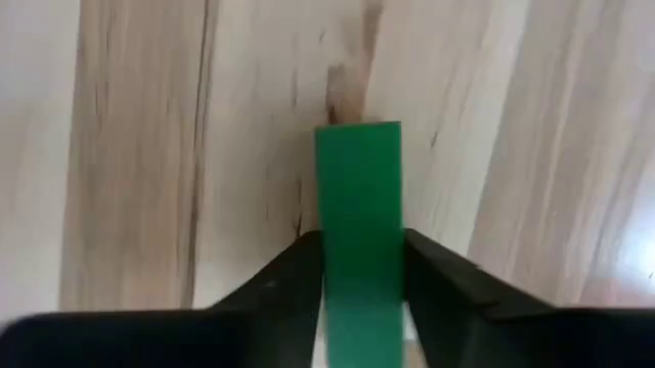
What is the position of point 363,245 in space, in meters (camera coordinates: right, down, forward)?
(0.007, 0.015, 0.084)

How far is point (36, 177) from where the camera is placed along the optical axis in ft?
0.28

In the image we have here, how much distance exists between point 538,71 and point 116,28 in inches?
4.16

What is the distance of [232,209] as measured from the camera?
89mm

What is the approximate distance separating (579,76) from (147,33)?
10.9 centimetres

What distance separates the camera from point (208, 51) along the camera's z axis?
81 mm

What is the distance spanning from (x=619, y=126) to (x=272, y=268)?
0.10 m

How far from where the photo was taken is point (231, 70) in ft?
0.27

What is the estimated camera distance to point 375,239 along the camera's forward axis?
3.31 inches

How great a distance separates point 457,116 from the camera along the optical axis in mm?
86

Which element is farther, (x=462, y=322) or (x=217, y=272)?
(x=217, y=272)

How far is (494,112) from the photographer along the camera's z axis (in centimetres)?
8.6

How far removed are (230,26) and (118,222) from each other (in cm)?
6.0

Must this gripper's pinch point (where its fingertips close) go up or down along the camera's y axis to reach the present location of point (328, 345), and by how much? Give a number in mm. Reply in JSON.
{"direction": "down", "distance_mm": 24}

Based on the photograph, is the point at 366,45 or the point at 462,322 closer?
the point at 462,322

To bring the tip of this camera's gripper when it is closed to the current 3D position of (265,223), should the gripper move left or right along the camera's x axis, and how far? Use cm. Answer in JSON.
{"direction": "left", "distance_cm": 2.9}

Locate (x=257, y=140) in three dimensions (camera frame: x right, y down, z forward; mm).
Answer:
(-20, -12, 86)

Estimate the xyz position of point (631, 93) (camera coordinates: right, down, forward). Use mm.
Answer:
(78, -24, 87)

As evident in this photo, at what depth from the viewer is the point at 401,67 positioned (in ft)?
0.27

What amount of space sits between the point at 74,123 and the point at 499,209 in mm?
114

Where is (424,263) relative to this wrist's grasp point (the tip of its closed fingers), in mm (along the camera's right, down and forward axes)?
(11, 0, -29)

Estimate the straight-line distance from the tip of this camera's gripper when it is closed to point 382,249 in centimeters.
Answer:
2.5

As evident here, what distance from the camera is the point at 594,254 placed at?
95 millimetres
